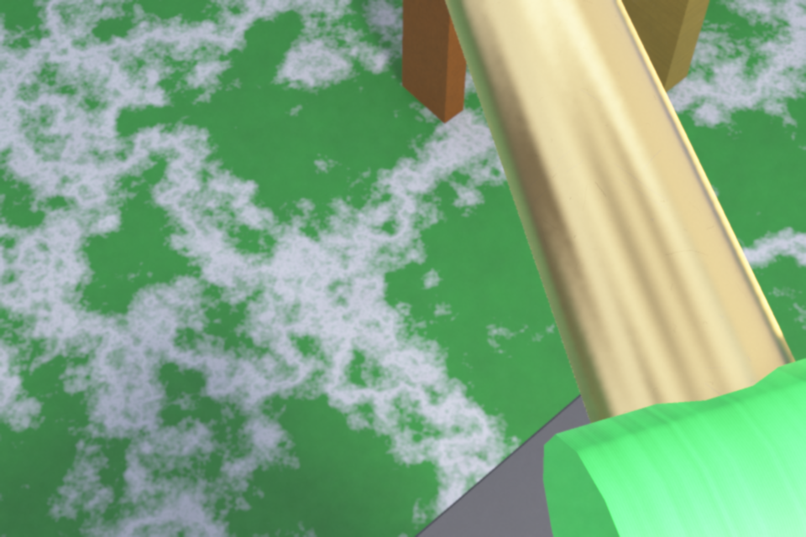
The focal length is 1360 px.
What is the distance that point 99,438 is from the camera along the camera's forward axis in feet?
5.989

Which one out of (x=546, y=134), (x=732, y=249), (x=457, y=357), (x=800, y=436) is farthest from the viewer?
(x=457, y=357)

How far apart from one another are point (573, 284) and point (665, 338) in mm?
36

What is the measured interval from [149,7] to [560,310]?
1938 mm

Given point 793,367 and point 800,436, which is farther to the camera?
point 793,367

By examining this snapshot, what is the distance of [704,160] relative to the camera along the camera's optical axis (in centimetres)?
205.1

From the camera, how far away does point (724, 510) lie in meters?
0.287

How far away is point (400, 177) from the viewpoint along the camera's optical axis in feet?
6.675

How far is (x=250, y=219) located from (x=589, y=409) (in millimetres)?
1679

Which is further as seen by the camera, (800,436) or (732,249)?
(732,249)

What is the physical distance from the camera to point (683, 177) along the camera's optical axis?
367 mm

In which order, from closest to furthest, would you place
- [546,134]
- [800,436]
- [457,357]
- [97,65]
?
1. [800,436]
2. [546,134]
3. [457,357]
4. [97,65]

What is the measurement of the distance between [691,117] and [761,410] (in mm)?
1842

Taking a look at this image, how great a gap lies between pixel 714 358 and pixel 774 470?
0.038 meters

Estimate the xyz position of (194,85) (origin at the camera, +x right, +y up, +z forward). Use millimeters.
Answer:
(-326, 286, 2119)

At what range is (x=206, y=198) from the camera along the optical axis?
2.016 m

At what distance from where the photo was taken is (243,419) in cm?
184.0

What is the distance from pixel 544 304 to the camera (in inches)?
75.92

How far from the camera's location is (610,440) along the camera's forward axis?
0.303 m

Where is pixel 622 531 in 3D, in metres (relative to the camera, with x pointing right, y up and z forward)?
(0.046, -0.055, 0.285)

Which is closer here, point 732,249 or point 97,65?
point 732,249

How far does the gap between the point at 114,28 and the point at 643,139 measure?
75.22 inches

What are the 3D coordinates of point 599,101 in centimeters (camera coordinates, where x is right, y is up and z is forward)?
(5.6, 4.7, 38.3)
